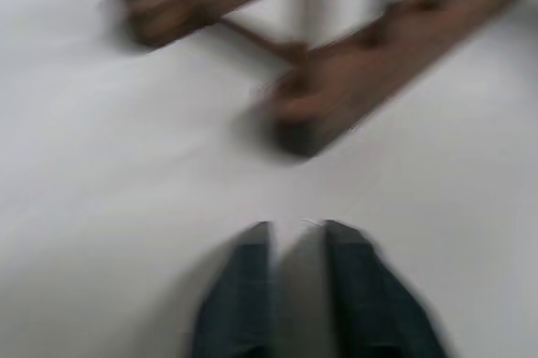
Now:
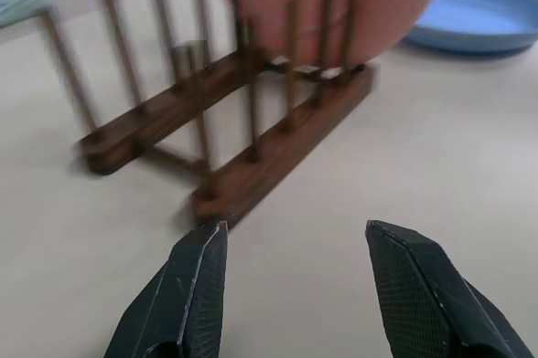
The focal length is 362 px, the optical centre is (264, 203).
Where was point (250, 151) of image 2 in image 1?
[373, 28]
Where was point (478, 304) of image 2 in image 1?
on the gripper
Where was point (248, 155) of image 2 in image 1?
[366, 35]
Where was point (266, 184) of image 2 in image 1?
[386, 86]
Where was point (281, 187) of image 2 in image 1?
[405, 97]
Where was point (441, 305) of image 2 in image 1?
on the gripper
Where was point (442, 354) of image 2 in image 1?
on the gripper
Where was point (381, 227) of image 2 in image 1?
on the gripper
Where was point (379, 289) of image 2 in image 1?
on the gripper
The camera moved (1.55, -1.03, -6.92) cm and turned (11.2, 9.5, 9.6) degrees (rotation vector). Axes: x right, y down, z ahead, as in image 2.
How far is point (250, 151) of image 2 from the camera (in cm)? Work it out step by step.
Match in image 1: (373, 28)
Lens distortion: small
With the camera's turn undone = (373, 28) rotated by (-11.2, -9.5, -9.6) degrees = (283, 103)
Parallax in y = 103 − 151 = -48 px
Pixels from centre = 103 − 203 = -100 px
Depth = (focal length × move down − pixels from centre × move ahead) ÷ parallax = (362 × (-1.03) − (-100) × (-6.92)) ÷ (-48) = (-372.86 − 692) ÷ (-48) = -1064.86 ÷ (-48) = 22.2 cm
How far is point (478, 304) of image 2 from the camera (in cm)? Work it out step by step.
Match in image 1: it moves with the camera, so can't triangulate
Depth ≈ 6.5 cm
